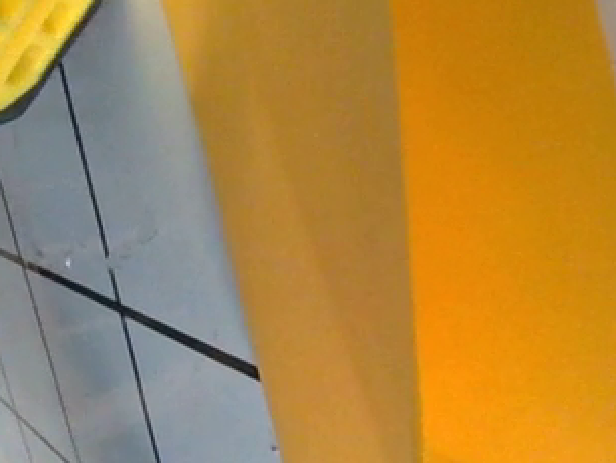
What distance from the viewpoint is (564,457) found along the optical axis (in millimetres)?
110

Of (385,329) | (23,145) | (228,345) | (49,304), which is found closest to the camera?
(385,329)

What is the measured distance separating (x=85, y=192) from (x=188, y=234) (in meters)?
0.064

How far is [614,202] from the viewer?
92mm

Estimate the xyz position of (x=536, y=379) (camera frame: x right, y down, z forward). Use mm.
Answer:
(33, 21, 111)

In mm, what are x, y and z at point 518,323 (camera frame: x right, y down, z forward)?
(30, 13, 111)

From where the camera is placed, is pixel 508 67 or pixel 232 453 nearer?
pixel 508 67

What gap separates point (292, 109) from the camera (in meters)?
0.145

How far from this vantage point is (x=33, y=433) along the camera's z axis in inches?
16.46

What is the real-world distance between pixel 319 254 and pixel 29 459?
358mm

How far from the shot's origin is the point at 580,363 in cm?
10.3

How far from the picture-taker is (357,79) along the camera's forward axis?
0.419ft

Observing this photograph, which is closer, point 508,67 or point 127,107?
point 508,67

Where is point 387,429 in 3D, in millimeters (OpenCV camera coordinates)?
(15, 37, 146)

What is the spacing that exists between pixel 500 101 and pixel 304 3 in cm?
4.4

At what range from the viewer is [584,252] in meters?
0.098

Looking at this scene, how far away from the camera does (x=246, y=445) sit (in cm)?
20.1

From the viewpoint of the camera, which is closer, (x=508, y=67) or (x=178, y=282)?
(x=508, y=67)

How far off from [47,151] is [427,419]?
17.6 cm

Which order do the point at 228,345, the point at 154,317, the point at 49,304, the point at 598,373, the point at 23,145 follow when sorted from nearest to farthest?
the point at 598,373 → the point at 228,345 → the point at 154,317 → the point at 23,145 → the point at 49,304

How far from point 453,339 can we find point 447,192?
2.4 cm

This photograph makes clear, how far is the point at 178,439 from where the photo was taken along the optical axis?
24.2cm

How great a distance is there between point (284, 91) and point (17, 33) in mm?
53
